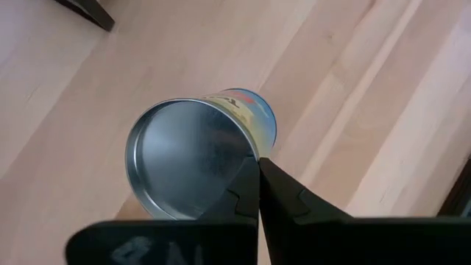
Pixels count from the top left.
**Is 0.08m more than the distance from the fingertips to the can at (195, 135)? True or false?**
true

